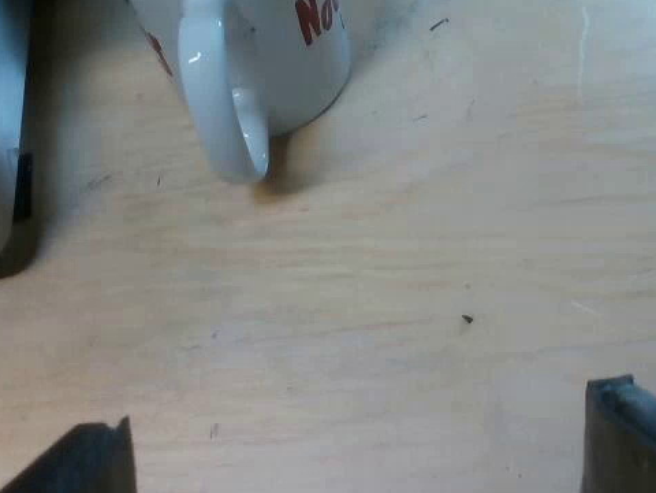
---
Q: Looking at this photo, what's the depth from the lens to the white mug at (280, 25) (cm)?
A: around 30.7 centimetres
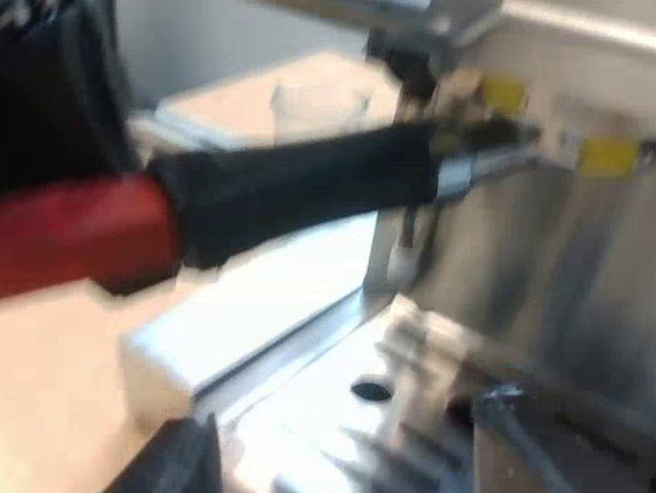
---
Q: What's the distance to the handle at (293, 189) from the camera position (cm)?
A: around 24.7 centimetres
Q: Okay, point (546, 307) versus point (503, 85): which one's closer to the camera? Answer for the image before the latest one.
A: point (546, 307)
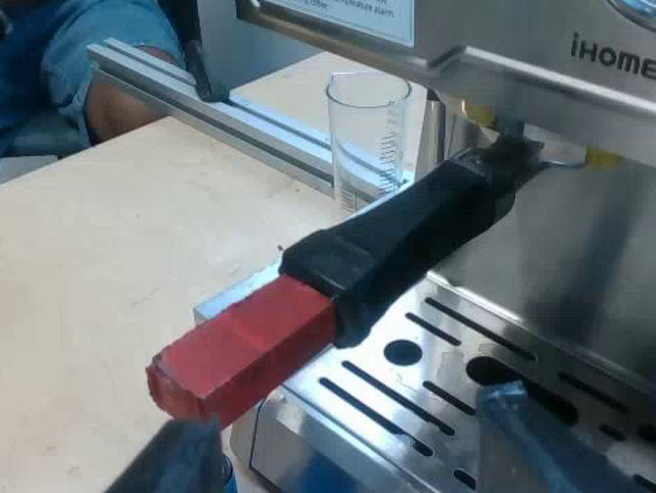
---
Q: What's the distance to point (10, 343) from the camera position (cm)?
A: around 50.1 centimetres
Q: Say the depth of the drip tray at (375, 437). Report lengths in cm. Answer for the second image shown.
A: around 31.8 centimetres
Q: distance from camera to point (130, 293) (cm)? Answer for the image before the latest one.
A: around 22.6 centimetres
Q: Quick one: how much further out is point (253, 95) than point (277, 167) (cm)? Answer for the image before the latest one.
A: around 48.9 centimetres
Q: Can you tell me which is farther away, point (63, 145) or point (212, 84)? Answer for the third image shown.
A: point (63, 145)
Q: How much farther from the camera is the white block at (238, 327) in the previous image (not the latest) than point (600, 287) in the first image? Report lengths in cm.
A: 8.8 centimetres
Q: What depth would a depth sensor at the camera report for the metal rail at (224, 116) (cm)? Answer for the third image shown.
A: around 68.4 centimetres
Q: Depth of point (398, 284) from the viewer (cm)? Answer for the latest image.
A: around 23.7 centimetres
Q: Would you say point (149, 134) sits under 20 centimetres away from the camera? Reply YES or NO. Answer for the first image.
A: NO
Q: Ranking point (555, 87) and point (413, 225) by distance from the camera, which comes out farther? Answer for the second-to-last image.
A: point (413, 225)
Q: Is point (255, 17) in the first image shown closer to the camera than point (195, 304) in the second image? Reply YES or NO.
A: YES
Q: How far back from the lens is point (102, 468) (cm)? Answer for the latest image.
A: around 42.0 centimetres
